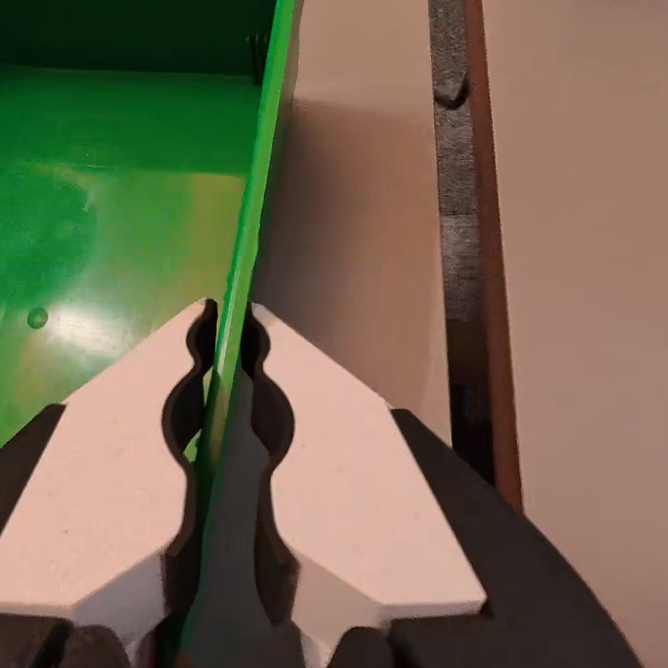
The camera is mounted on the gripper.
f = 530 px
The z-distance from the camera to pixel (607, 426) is 215mm.
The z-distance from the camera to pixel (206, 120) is 247mm.
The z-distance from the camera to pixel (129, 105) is 249mm.
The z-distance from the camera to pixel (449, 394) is 223mm.
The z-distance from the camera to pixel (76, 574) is 60mm.
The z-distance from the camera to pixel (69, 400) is 88mm.
